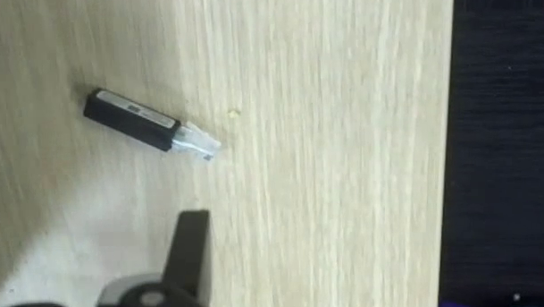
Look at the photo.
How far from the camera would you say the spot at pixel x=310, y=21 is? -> 262 millimeters.
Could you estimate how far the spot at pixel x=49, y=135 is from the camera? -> 299 millimeters.
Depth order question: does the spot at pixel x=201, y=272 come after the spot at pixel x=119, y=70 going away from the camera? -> No.
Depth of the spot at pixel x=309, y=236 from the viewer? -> 307 millimeters.
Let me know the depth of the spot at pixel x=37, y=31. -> 277 millimeters.
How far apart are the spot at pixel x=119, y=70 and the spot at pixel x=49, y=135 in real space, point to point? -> 49 millimeters.
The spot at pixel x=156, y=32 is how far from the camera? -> 271 millimeters.
